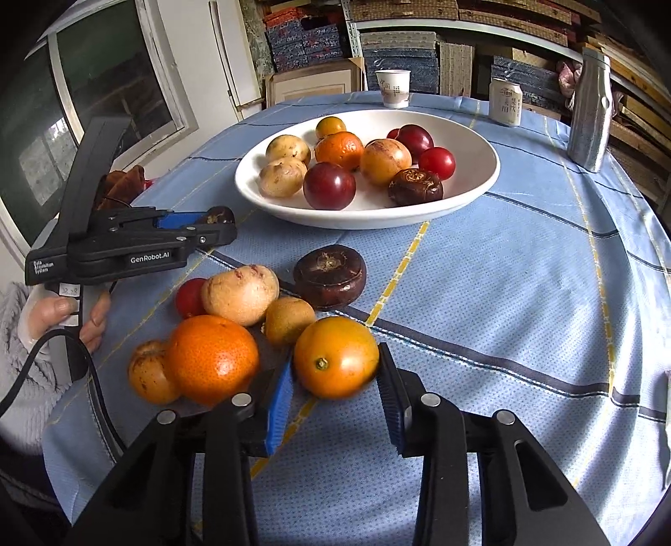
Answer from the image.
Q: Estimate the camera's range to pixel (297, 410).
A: 11.4 cm
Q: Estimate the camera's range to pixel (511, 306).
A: 13.0 cm
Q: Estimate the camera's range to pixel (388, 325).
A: 13.9 cm
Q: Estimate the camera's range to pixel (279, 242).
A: 19.9 cm
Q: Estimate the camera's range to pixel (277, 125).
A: 45.0 cm
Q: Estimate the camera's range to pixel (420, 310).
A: 14.1 cm
